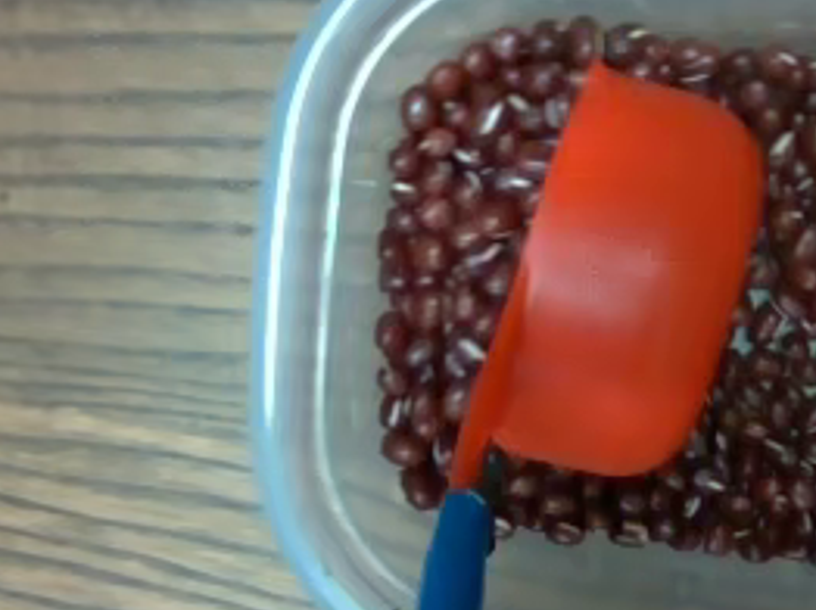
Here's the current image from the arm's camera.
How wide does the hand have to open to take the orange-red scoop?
about 1.4 inches

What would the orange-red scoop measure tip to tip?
about 2.4 inches

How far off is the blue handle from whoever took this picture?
about 3.5 inches

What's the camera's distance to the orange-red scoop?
about 6.0 inches

